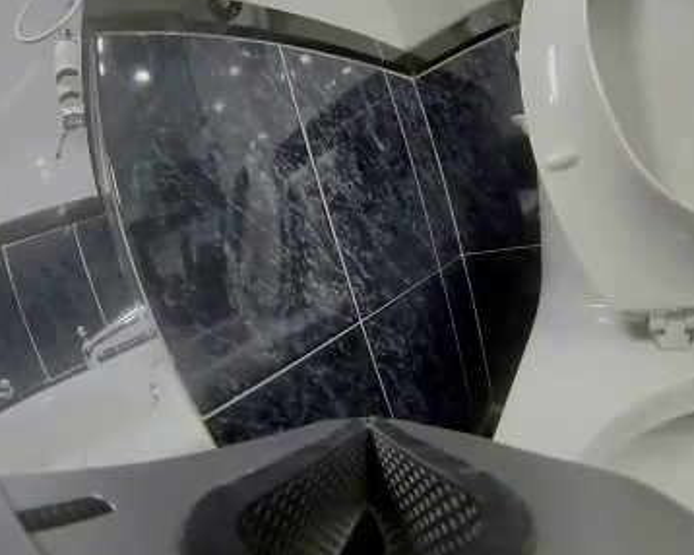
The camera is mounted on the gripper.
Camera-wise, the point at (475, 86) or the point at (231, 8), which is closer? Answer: The point at (231, 8)
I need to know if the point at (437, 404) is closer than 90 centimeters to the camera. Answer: Yes
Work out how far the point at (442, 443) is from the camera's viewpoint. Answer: 8.4 centimeters
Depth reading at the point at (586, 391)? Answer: 18.5 centimeters
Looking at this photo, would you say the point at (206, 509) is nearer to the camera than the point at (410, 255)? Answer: Yes
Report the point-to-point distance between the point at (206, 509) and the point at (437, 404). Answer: 54.3 centimeters
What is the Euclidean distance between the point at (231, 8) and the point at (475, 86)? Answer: 43.6 centimeters
